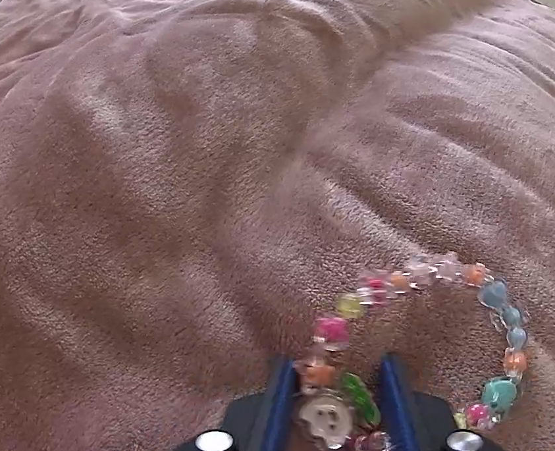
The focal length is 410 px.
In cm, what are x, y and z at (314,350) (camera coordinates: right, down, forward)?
(1.1, 3.7, 11.7)

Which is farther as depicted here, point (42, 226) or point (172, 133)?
point (172, 133)

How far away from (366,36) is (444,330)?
0.21m

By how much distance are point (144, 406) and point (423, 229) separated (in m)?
0.12

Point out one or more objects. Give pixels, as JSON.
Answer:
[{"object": "colourful bead bracelet", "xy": [493, 333]}]

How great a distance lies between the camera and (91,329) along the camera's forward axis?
12.2cm

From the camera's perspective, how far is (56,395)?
107 millimetres

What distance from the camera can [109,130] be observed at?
0.532 feet

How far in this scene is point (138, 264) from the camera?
0.14 m

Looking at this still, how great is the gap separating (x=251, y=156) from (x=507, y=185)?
0.12m

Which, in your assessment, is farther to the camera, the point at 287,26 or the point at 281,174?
the point at 287,26

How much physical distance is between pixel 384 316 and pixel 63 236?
0.381ft

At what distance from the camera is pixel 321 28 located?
0.24m

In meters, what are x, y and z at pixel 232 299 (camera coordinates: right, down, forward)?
(-0.015, 0.024, 0.132)

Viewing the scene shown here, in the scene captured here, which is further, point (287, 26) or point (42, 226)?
point (287, 26)

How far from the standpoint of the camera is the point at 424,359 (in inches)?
4.53

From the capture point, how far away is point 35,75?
0.20 m

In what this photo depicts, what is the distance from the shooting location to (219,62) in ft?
0.67
